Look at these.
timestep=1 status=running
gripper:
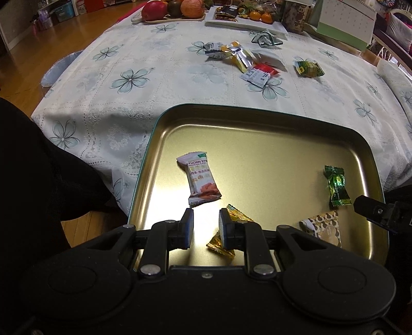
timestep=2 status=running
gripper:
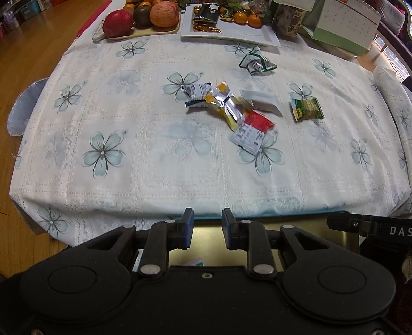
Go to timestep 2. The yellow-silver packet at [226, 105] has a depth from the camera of 29 cm.
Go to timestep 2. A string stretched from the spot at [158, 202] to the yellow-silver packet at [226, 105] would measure 18 cm.
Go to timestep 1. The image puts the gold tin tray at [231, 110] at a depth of 24 cm.
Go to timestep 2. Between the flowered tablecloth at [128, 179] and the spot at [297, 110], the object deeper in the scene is the spot at [297, 110].
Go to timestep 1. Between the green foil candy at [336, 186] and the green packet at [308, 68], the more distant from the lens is the green packet.
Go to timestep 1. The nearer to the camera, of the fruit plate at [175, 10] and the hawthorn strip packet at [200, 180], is the hawthorn strip packet.
